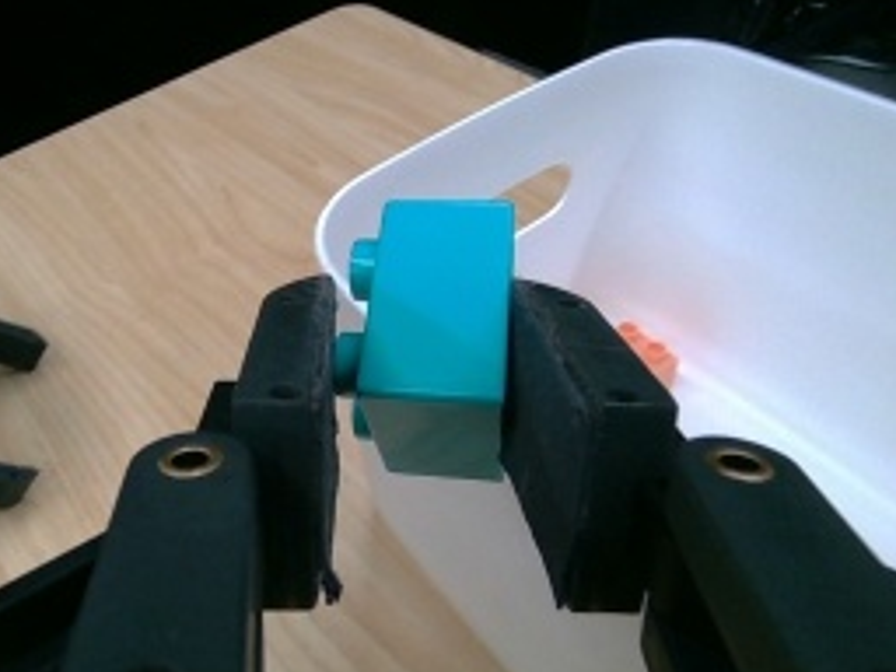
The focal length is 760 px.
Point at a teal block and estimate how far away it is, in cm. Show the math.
Location: (435, 271)
Edges: (417, 475), (431, 199)
Span in the image = sqrt((431 - 417)**2 + (475 - 199)**2) = 276 px
True span ~ 4.5 cm
Distance from the camera = focal length * true span / span in the image = 760 * 4.5 / 276 = 12.4 cm
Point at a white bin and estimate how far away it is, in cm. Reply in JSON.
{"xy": [852, 250], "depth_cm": 26.6}
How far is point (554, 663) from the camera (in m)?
0.214
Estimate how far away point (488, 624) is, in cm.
25.3
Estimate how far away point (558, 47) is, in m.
1.547
